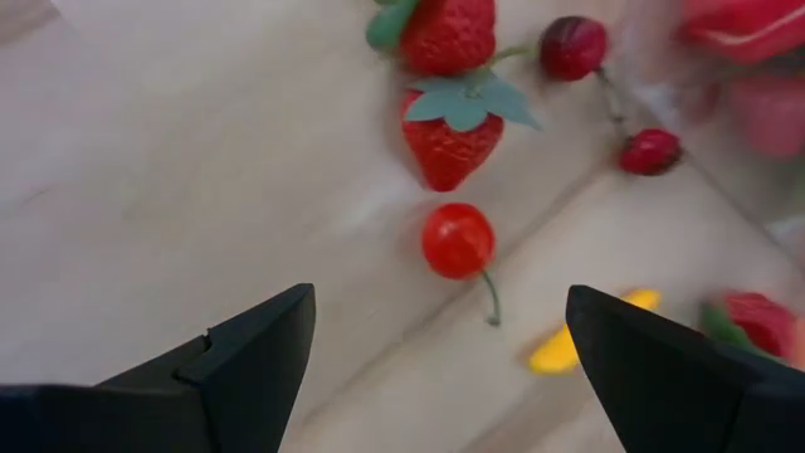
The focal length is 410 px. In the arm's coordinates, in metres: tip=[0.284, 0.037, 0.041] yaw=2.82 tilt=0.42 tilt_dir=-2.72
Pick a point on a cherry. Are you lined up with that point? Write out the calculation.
Cherry: at (458, 242)
Spot straight below the gripper: (398, 275)
Error right in the image: about 0.015 m
Error up in the image: about 0.013 m
Image right, in the arm's axes = (cos(yaw), sin(yaw)) = (cos(2.82), sin(2.82)) = (-0.949, 0.316)
Image up, in the arm's axes = (-sin(yaw), cos(yaw)) = (-0.316, -0.949)
Move = error right * image right + error up * image up = 0.015 * (-0.949, 0.316) + 0.013 * (-0.316, -0.949) = (-0.018, -0.008) m
Goal = tip + move = (0.284, 0.037) + (-0.018, -0.008) = (0.266, 0.029) m
Length of the move = sqrt((-0.018)^2 + (-0.008)^2) = 0.01970 m
Lined up (within 0.02 m)? 0.01970 < 0.02, so yes
